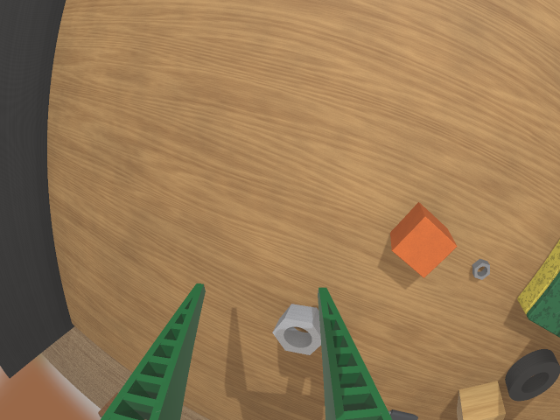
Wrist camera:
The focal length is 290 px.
Input: How long would a straight line from the cube seen at column 422, row 241 to the nut seen at column 482, row 273 be?
Options: 15.9 centimetres | 7.3 centimetres
Output: 7.3 centimetres
Input: Depth of the nut seen at column 482, row 273 from the viewer?
Options: 17.5 centimetres | 26.3 centimetres
Output: 17.5 centimetres
Input: What's the camera depth reading for the cube seen at column 422, row 241?
Options: 24.6 centimetres | 15.8 centimetres
Output: 15.8 centimetres
Input: What's the range from the camera to the spot at pixel column 252, row 289?
Options: 40.7 centimetres | 24.7 centimetres | 67.1 centimetres
Output: 24.7 centimetres
Input: Hey, which is nearer the camera, the spot at pixel column 433, row 254 or the spot at pixel column 289, row 363?
Options: the spot at pixel column 433, row 254 | the spot at pixel column 289, row 363
Output: the spot at pixel column 433, row 254
Input: Depth ordering question: the spot at pixel column 381, row 378 in front of the spot at pixel column 293, row 67 relative to the camera?
Options: Yes | No
Output: No
